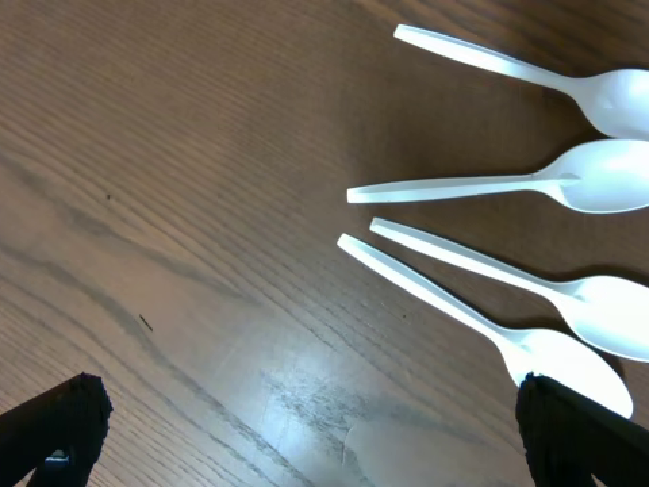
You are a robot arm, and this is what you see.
Prompt: Order point x=54, y=420 and point x=353, y=403 by distance to the camera: which is closest?
Response: point x=54, y=420

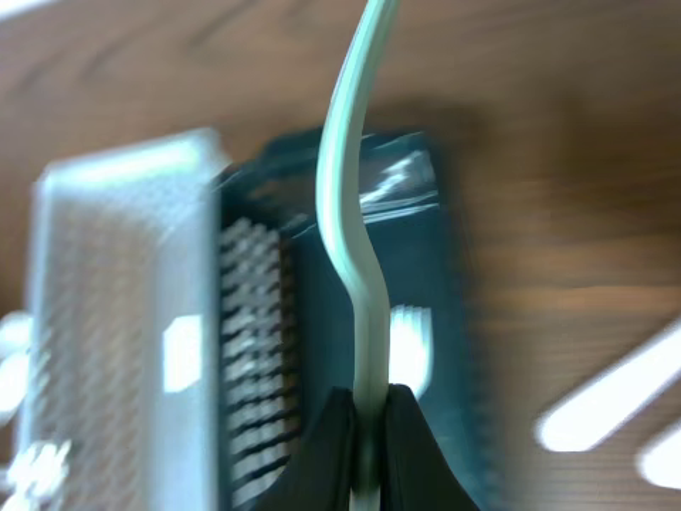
Prompt: Order point x=422, y=41 and point x=579, y=80 by distance to the camera: which is closest?
Response: point x=579, y=80

